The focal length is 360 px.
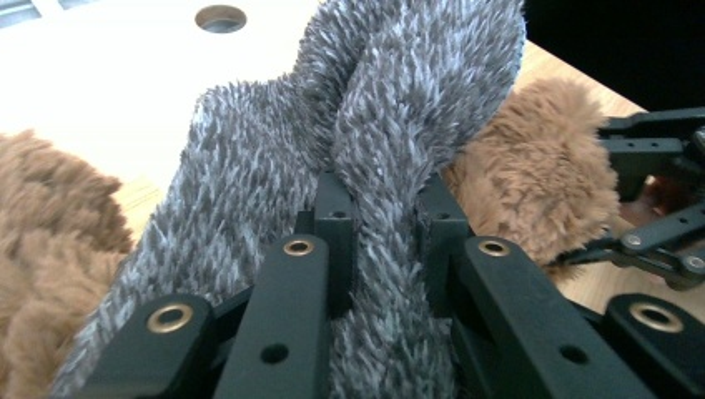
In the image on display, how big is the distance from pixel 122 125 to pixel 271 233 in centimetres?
22.4

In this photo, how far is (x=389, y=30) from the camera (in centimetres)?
10.0

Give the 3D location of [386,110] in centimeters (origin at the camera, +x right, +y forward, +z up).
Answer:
(0.9, 9.4, 2.3)

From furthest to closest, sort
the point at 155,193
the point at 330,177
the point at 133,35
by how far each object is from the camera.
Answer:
the point at 133,35 → the point at 155,193 → the point at 330,177

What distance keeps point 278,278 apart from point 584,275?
10.08 inches

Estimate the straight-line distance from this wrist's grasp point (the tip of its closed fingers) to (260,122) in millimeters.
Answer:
58

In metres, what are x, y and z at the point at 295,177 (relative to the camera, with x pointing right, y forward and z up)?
(-0.019, 0.122, 0.008)

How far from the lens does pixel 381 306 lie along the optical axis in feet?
0.266

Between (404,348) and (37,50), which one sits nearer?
(404,348)

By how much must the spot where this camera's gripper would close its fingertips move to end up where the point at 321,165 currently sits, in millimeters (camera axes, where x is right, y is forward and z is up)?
(-20, 11, 14)

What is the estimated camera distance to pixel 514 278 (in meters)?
0.067

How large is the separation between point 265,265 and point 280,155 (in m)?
0.062

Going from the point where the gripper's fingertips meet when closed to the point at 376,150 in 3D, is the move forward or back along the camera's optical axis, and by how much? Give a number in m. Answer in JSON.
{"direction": "back", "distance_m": 0.019}

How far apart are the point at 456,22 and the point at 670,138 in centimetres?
16.7

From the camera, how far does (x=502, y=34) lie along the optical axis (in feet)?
0.323

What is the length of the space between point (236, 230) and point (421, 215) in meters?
0.056

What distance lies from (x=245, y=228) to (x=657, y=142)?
213 millimetres

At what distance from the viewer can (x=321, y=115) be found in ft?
0.400

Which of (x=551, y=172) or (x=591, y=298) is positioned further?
(x=591, y=298)

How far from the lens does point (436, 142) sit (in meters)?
0.099

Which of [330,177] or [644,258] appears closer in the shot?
[330,177]

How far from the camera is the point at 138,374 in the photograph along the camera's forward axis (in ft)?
0.161

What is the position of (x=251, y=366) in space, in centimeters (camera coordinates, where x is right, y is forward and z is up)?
(-1.4, 4.9, -2.3)

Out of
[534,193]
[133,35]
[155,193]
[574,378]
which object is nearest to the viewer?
[574,378]

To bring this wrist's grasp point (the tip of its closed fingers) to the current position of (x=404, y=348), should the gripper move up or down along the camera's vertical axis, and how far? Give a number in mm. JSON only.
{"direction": "down", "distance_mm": 30}

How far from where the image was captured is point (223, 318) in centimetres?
7.2

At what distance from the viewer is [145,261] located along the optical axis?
0.098 metres
